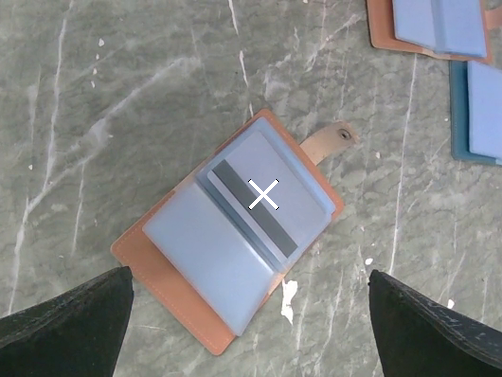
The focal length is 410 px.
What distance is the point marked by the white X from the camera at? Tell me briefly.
Depth: 0.300 meters.
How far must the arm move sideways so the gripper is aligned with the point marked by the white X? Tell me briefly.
About 0.003 meters right.
